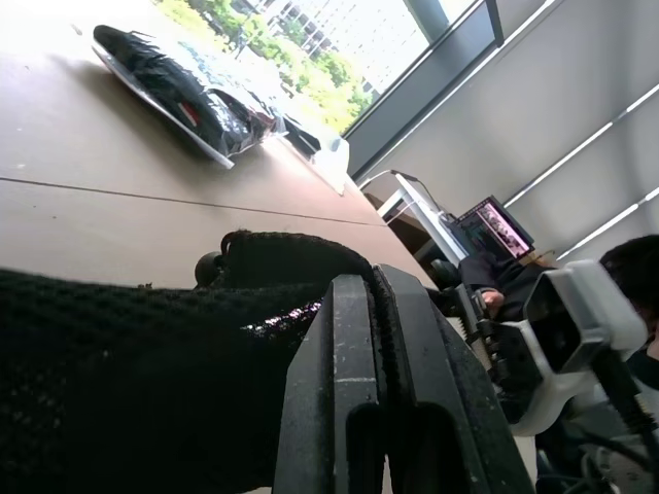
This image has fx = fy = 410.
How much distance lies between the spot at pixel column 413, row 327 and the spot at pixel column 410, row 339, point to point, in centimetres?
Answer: The distance from the spot at pixel column 413, row 327 to the spot at pixel column 410, row 339 is 0.3 cm.
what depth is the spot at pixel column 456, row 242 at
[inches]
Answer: The estimated depth of the spot at pixel column 456, row 242 from the camera is 49.3 in.
